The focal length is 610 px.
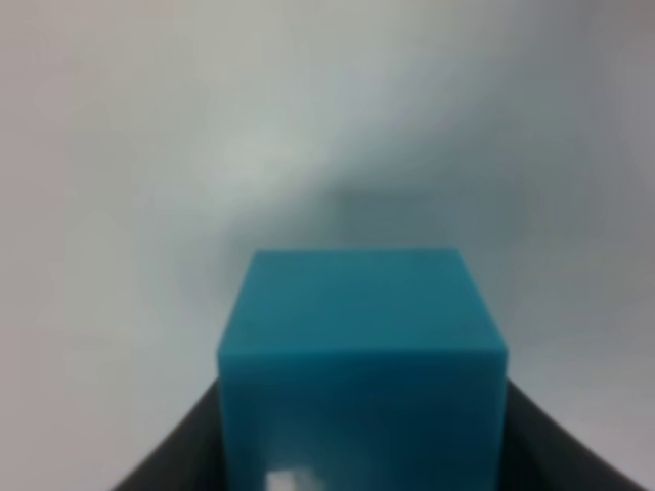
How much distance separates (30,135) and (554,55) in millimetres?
129

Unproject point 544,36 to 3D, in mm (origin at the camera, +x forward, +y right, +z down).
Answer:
(140, 49, -48)

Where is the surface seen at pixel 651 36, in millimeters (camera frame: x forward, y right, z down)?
(138, 72, -47)

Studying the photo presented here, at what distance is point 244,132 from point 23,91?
5.7cm

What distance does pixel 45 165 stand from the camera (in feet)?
0.524

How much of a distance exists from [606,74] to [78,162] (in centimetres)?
12.9

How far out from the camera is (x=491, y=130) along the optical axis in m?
0.146

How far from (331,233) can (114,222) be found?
0.057 meters

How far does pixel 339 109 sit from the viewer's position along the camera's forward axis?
0.487 ft

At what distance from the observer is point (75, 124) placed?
0.513ft

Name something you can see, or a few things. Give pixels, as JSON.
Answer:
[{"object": "blue cube", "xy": [360, 349]}]

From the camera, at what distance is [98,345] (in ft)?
0.555

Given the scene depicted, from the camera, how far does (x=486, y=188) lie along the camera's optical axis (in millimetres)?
149

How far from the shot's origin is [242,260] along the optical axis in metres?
0.159

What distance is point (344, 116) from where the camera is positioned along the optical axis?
149 millimetres

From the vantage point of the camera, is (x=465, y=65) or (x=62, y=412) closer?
(x=465, y=65)
